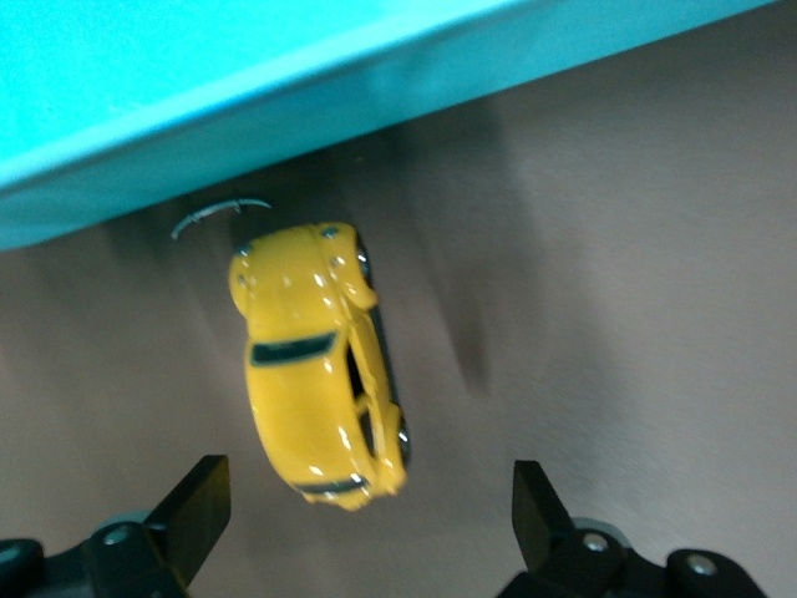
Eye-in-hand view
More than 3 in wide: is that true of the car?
No.
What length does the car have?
Around 4.0 in, longest side.
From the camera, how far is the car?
About 6.0 in from the camera.
